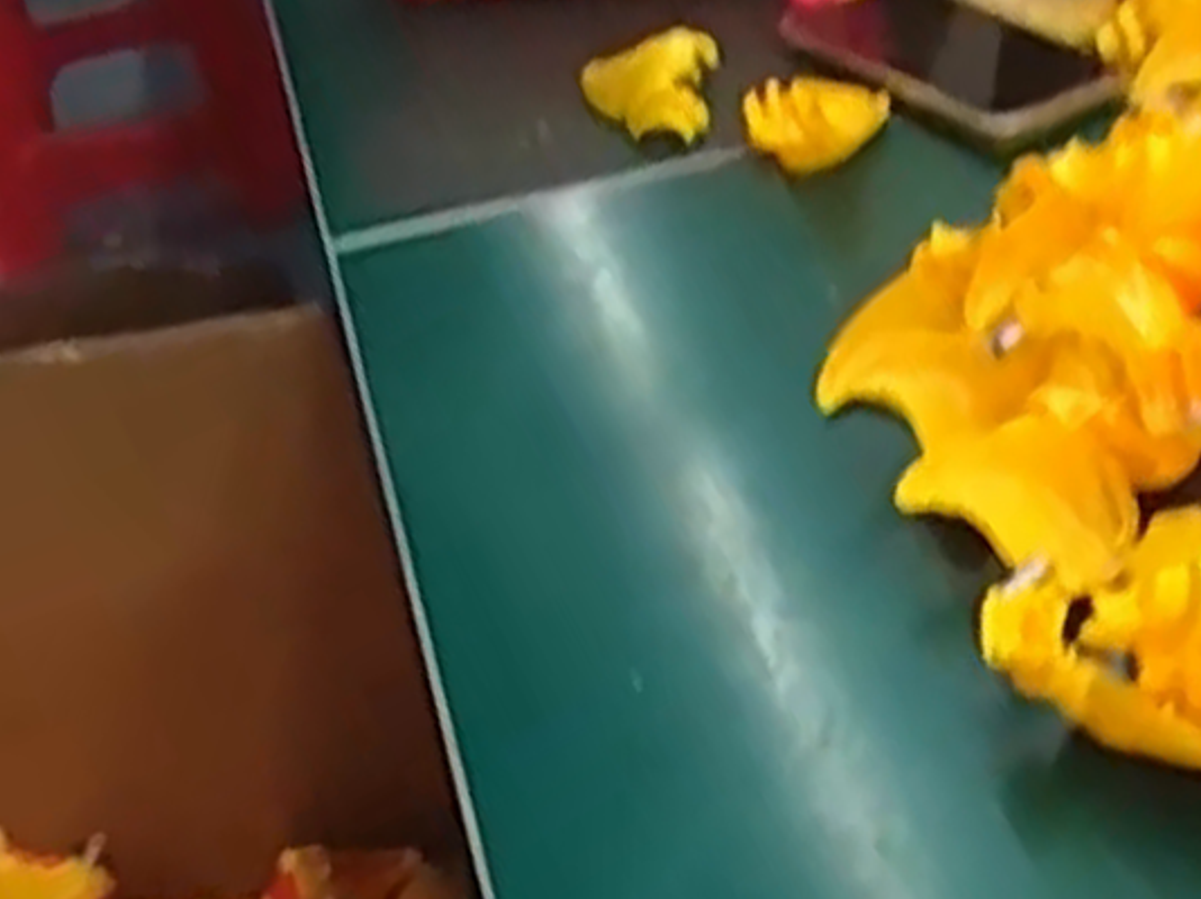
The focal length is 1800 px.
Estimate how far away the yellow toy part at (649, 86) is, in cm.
71.3
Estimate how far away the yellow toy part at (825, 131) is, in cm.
67.7
